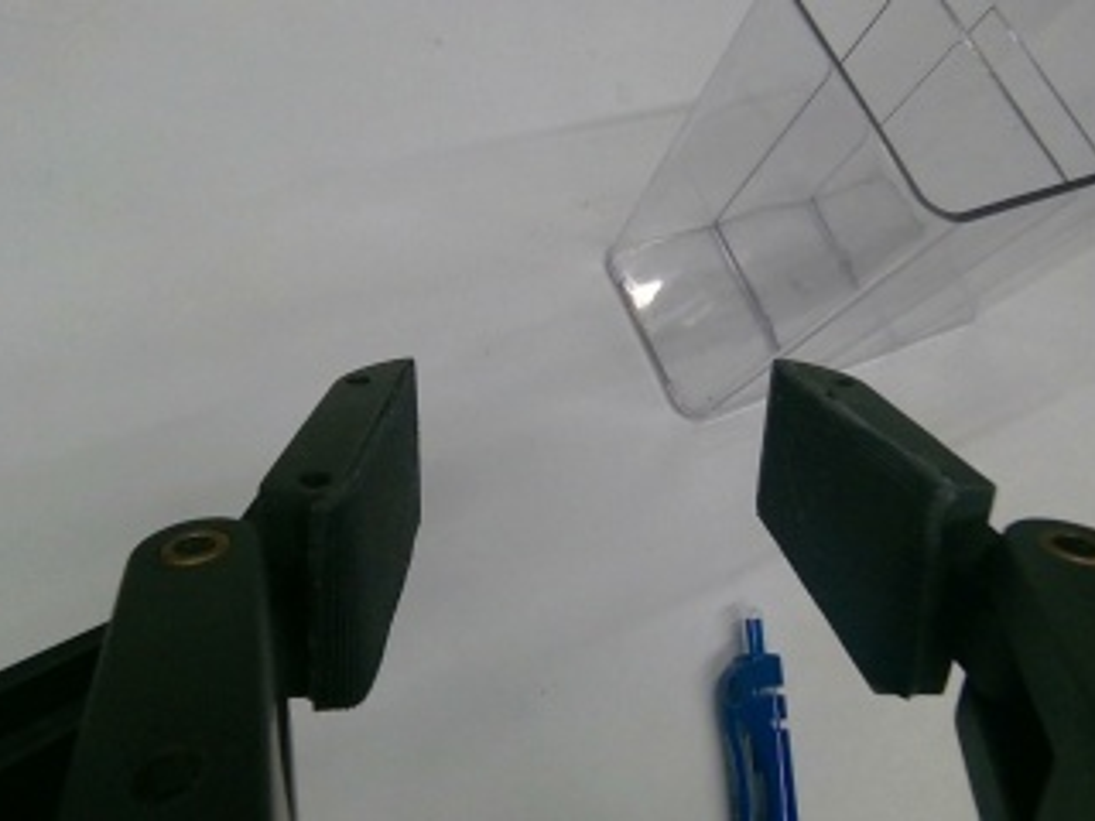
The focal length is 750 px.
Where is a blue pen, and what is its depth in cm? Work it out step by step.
Position in the image: (754, 679)
Opposite edges: (722, 723), (783, 717)
Size in pixels = sqrt((783 - 722)^2 + (723 - 717)^2) = 61 px
True size ≈ 1.5 cm
Distance from the camera = focal length * true size / size in pixels = 750 * 1.5 / 61 = 18.4 cm
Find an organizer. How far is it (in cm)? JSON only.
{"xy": [918, 138], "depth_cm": 20.6}
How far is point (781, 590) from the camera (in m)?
0.20
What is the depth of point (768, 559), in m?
0.21
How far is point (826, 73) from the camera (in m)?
0.13
